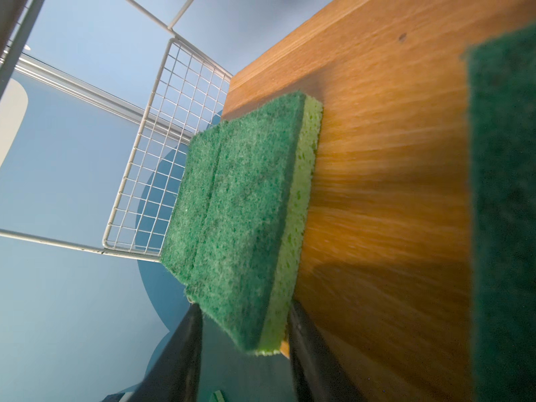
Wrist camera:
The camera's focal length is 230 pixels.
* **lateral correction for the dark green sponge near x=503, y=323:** right
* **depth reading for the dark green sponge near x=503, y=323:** 5.4 centimeters
